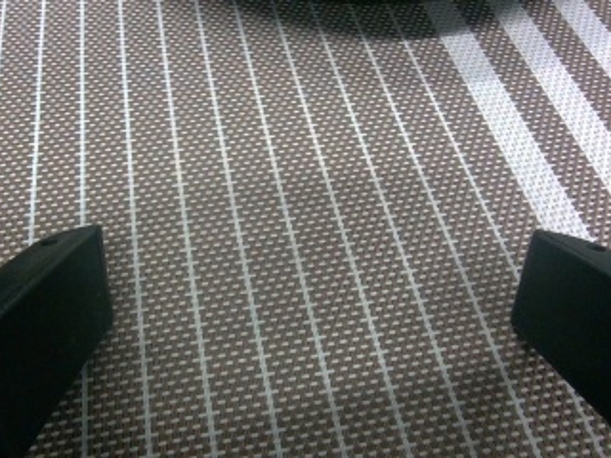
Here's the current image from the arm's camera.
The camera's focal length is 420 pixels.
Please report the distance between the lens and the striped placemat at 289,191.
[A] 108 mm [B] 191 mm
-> [A]
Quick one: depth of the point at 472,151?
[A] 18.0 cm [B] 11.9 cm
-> [B]
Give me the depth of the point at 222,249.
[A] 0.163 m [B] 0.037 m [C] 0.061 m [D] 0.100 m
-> [D]
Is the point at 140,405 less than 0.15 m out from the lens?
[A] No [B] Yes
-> [B]
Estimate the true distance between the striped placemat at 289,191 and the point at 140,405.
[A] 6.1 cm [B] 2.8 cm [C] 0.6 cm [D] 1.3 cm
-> [A]
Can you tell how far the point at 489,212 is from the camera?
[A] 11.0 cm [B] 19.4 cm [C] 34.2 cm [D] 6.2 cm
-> [A]
